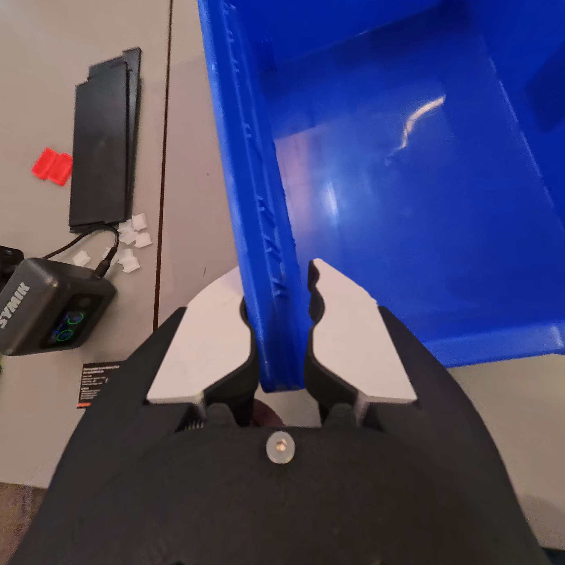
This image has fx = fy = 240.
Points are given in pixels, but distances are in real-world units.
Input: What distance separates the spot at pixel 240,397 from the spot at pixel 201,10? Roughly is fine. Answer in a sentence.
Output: Between the spot at pixel 240,397 and the spot at pixel 201,10, the distance is 19 centimetres.
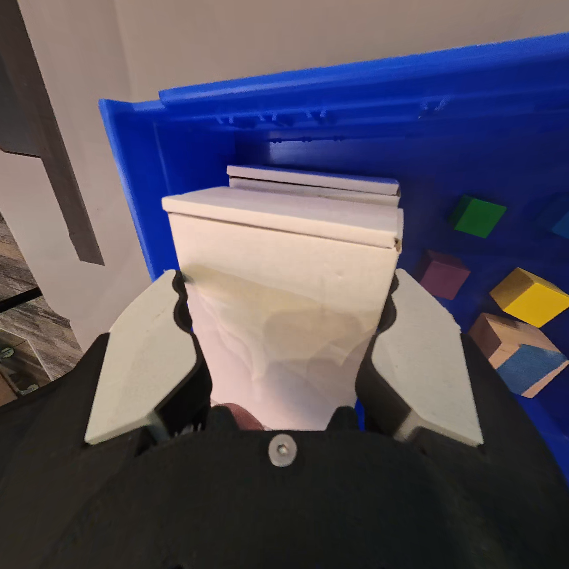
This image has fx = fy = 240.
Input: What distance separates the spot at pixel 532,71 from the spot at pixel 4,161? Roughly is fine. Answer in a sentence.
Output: Between the spot at pixel 532,71 and the spot at pixel 4,161, the distance is 49 centimetres.
